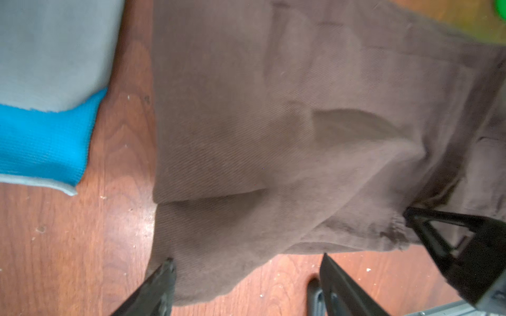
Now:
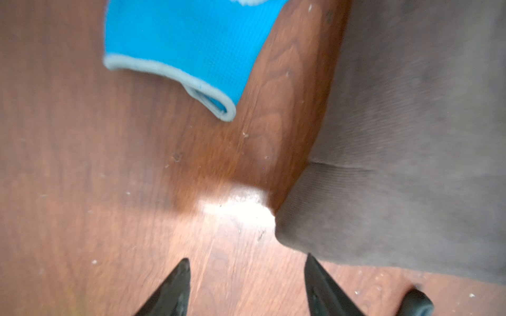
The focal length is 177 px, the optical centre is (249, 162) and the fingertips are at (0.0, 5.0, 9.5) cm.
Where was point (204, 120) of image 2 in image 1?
[59, 195]
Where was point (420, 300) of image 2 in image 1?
[316, 287]
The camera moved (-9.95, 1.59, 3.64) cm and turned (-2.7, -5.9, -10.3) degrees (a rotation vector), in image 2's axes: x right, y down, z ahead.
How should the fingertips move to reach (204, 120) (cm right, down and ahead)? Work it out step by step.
Same point in image 1: (59, 195)
Lens distortion: small
Corrected for the turn = (59, 195) rotated by (2.7, 5.9, 10.3) degrees = (93, 154)
Shift in x = 93 - 204 = -111 px
Pixels from centre = 93 - 249 = -156 px
Depth = (focal length * move right - pixels from centre * move ahead) / shift = (177 * (-9.95) - (-156) * 3.64) / (-111) = (-1761.15 - (-567.84)) / (-111) = -1193.31 / (-111) = 10.8 cm
Right of the camera ~ -2.7 cm
Down from the camera ~ -2.3 cm
From the fingertips = (right, down, depth) - fingertips = (-2.7, -2.3, 10.8) - (0.0, 5.0, 9.5) = (-2.7, -7.3, 1.3) cm
Between the fingers? no
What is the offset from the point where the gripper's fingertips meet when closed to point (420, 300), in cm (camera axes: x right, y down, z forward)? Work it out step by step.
Same point in image 1: (316, 287)
Lens distortion: small
Corrected for the turn = (316, 287) rotated by (2.7, 5.9, 10.3) degrees = (312, 291)
Shift in x = 312 - 420 = -108 px
Pixels from centre = 312 - 249 = 63 px
Depth = (focal length * move right - pixels from centre * move ahead) / shift = (177 * (-9.95) - 63 * 3.64) / (-108) = (-1761.15 - 229.32) / (-108) = -1990.47 / (-108) = 18.4 cm
Right of the camera ~ 17.9 cm
Down from the camera ~ 13.5 cm
From the fingertips = (right, down, depth) - fingertips = (17.9, 13.5, 18.4) - (0.0, 5.0, 9.5) = (17.9, 8.5, 8.9) cm
Between the fingers? no
